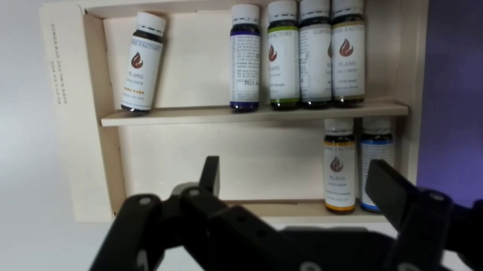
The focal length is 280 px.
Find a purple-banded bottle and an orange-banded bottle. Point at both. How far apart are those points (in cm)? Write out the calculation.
Purple-banded bottle: pixel (245, 68), depth ≈ 21.1 cm
Orange-banded bottle: pixel (339, 177), depth ≈ 22.0 cm
Difference in the image plane ≈ 11.3 cm
Depth difference = 22.0 - 21.1 = 0.9 cm
Distance = √(difference in the image plane² + depth difference²) = √(11.3² + 0.9²) = 11.3 cm
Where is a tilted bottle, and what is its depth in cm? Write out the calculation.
Location: (142, 64)
Opposite edges: (130, 60), (159, 65)
Span in the image = √((159 - 130)² + (65 - 60)²) = 29 px
Actual span ≈ 2.2 cm
Depth = focal length · actual span / span in the image = 280 · 2.2 / 29 = 21.2 cm
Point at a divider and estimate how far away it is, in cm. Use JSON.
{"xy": [211, 115], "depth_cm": 22.0}
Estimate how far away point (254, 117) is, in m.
0.219
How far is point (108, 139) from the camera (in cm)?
23.8
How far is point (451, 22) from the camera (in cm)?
21.2
